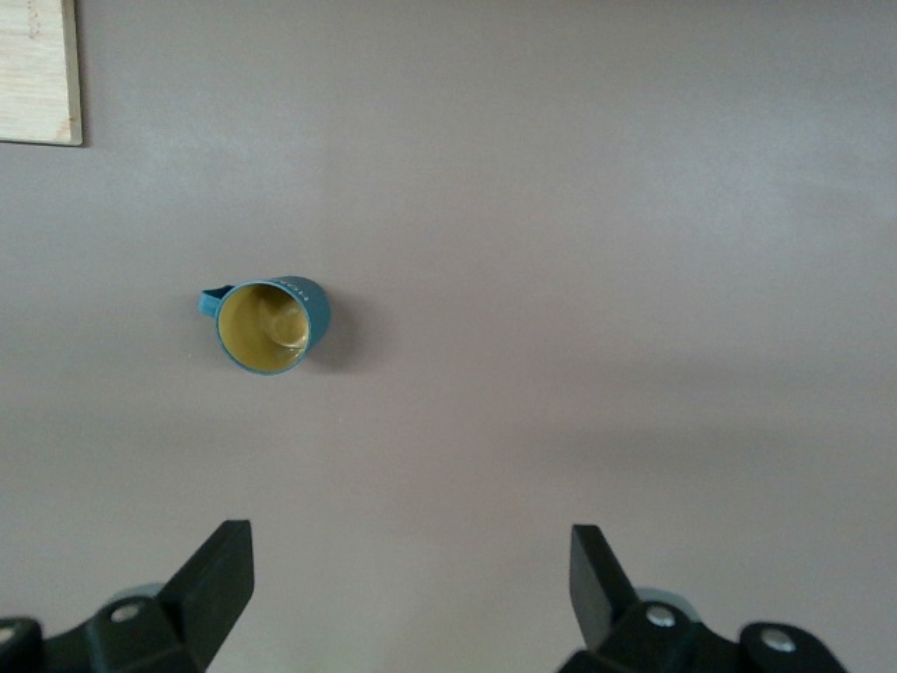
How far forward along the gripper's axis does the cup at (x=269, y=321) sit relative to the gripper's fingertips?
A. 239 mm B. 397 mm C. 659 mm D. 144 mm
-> B.
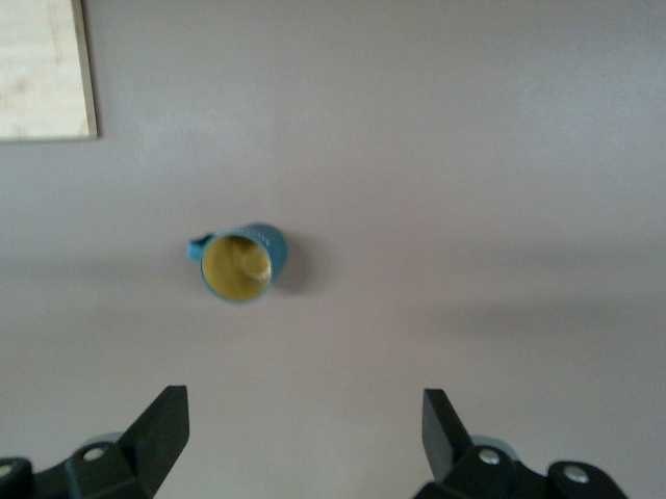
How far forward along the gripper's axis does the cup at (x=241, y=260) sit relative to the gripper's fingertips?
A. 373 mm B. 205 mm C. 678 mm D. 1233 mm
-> A.
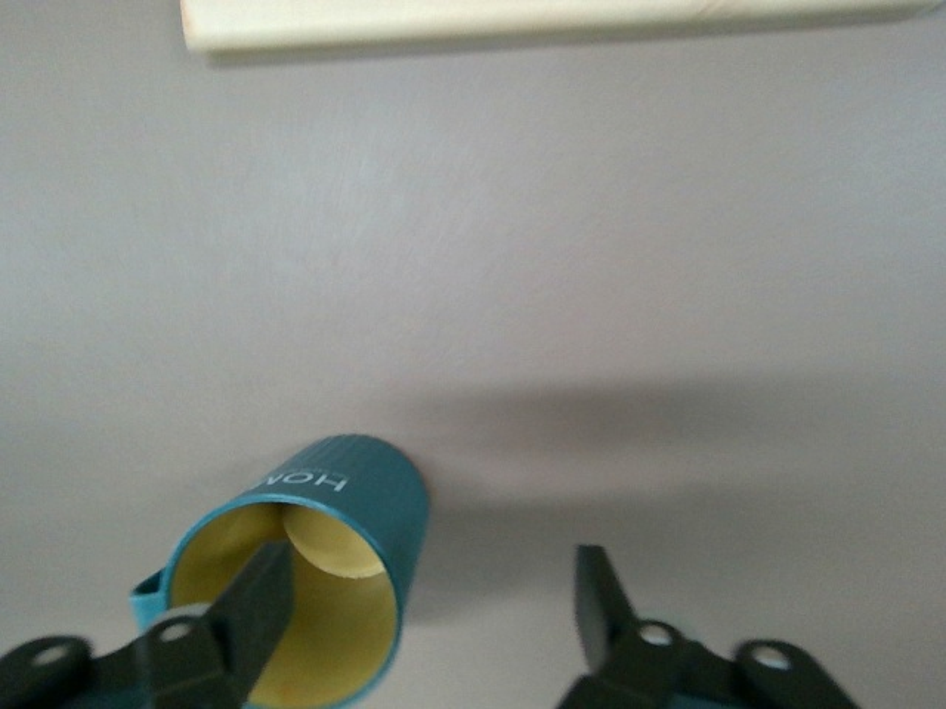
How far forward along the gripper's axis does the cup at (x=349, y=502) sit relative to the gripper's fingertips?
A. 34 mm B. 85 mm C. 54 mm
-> A.
